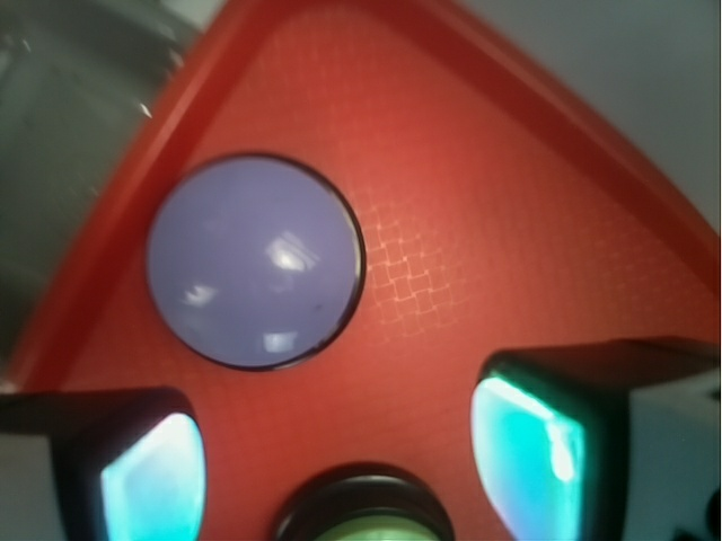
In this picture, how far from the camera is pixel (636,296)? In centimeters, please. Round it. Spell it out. nineteen centimetres
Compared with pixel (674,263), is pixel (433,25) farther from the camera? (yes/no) no
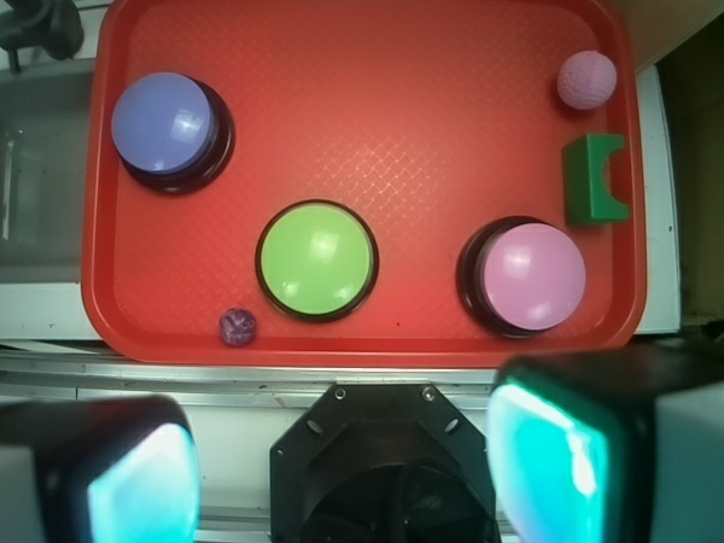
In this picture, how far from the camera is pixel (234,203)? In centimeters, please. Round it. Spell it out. twenty-nine centimetres
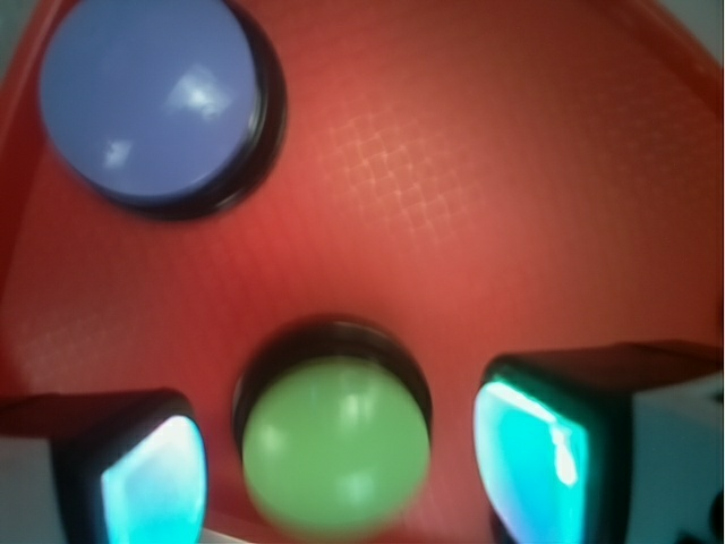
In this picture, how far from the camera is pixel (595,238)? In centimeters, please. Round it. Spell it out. eighteen centimetres
